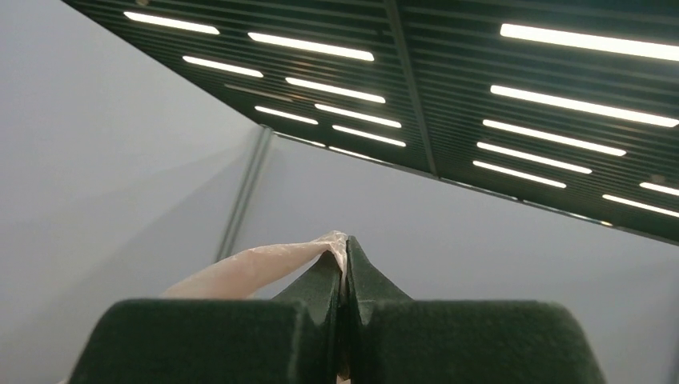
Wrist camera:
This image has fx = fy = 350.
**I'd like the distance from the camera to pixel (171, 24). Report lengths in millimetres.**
About 3191mm.

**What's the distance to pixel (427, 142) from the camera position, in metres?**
About 3.880m.

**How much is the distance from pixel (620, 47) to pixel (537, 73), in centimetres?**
About 48.3cm.

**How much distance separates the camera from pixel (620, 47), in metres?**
About 1.713m.

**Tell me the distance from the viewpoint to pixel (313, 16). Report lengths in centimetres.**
About 256.2cm.

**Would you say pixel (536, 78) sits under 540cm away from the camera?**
Yes.

